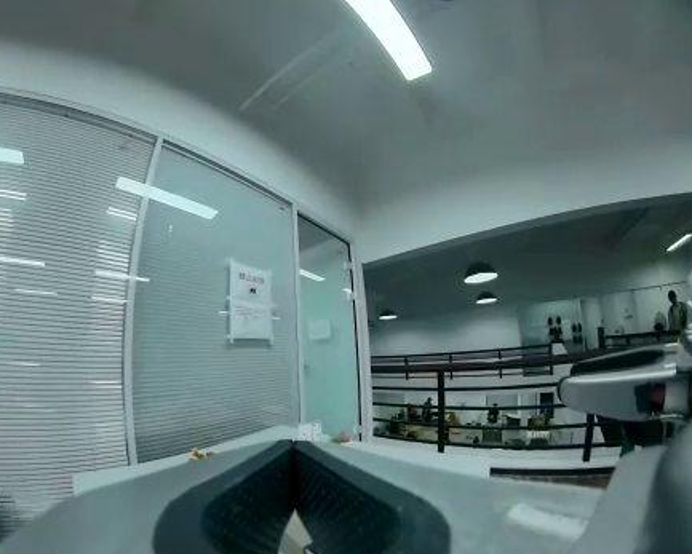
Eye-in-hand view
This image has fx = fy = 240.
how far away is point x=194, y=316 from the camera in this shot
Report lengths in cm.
Close to 100 cm.

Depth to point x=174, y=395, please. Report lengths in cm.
81 cm, roughly.

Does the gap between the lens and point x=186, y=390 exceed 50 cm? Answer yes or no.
Yes.

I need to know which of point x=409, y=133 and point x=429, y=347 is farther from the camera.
Point x=429, y=347 is farther.

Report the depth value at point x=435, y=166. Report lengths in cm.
It's about 246 cm away.

